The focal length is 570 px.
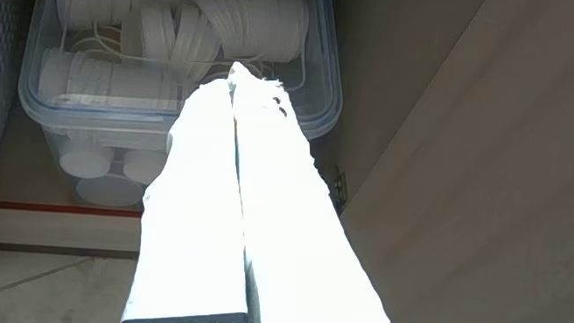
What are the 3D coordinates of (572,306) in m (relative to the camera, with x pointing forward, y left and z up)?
(0.283, -0.126, -0.065)

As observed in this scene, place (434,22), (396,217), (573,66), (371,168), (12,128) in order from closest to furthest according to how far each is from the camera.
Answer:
1. (573,66)
2. (434,22)
3. (396,217)
4. (371,168)
5. (12,128)

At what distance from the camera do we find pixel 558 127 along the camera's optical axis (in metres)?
0.287

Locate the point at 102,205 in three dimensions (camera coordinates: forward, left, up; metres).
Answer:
(0.673, 0.228, -0.055)

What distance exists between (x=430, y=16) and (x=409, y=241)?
168mm

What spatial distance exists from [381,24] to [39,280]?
1.721 ft

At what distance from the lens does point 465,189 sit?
36.9cm

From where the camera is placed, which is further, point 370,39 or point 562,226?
point 370,39

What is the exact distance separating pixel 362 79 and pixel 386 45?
0.211 ft

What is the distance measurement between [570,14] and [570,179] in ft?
0.246

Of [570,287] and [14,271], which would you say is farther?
[14,271]

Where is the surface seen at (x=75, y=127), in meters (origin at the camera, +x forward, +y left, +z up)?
(0.494, 0.195, 0.031)

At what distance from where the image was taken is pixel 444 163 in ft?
1.300

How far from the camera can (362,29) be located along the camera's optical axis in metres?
0.566

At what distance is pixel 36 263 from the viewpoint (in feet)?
2.337

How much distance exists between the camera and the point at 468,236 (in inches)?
14.50

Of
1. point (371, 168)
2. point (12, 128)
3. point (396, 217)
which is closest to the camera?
point (396, 217)

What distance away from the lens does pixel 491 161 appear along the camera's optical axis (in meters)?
0.343

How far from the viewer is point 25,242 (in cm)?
66.3

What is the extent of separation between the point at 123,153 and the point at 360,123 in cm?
25.1

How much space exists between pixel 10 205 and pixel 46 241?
70 mm

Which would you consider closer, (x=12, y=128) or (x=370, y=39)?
(x=370, y=39)

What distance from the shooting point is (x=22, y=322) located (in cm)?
67.1
